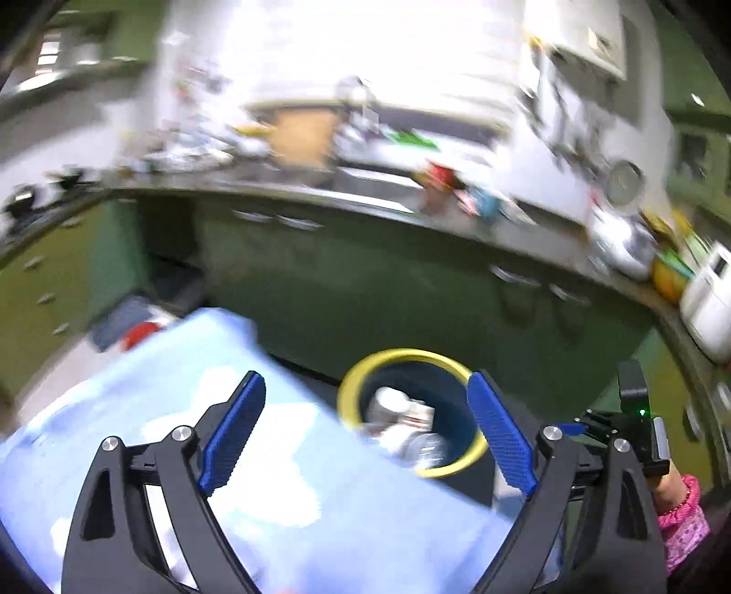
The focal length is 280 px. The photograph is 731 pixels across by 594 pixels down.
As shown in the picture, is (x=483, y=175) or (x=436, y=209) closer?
(x=436, y=209)

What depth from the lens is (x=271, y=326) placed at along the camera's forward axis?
1.077m

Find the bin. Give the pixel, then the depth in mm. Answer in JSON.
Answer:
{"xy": [357, 379], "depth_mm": 410}

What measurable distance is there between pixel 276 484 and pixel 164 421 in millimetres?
160

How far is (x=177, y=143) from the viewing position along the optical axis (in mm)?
1156

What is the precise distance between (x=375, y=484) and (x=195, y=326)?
0.327 metres

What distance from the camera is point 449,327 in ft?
2.621

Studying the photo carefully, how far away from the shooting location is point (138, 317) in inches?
52.41

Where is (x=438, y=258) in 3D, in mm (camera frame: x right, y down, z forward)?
(194, -109, 698)

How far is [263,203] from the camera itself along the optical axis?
2.562ft

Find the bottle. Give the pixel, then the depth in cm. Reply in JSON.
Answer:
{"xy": [393, 405], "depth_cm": 44.6}

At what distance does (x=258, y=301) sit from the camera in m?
1.026

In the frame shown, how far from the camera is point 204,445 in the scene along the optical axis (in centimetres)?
6.8

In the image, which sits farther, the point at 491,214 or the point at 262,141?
the point at 262,141

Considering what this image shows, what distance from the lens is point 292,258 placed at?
85.5cm

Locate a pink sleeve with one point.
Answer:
[687,534]

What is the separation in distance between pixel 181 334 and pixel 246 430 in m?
0.345

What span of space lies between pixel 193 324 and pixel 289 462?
25.4 centimetres

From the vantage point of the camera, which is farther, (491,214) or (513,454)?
(491,214)

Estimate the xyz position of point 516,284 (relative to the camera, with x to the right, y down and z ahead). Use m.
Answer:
(0.400, -0.044, 0.654)
